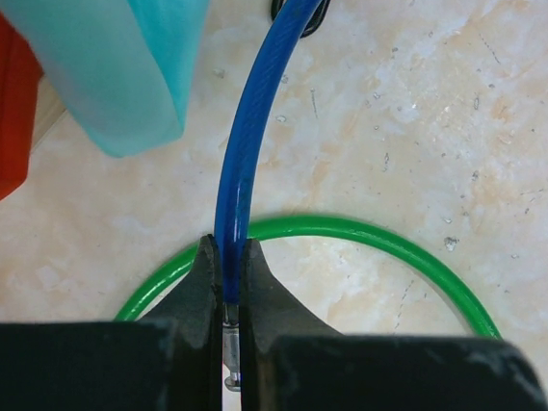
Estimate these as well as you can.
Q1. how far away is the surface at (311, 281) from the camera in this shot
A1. 10.6 inches

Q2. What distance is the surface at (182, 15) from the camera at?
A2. 7.5 inches

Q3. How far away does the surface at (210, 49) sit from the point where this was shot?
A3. 9.8 inches

